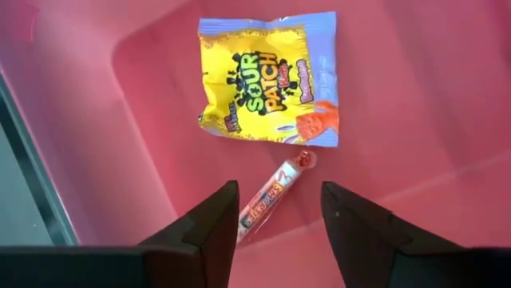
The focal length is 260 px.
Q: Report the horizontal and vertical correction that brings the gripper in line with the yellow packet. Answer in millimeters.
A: Left: 5 millimeters; up: 40 millimeters
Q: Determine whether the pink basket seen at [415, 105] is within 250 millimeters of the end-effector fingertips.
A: Yes
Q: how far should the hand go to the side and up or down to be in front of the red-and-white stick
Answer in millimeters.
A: Left: 4 millimeters; down: 35 millimeters
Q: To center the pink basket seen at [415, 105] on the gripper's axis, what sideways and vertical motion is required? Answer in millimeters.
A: Right: 84 millimeters; up: 26 millimeters
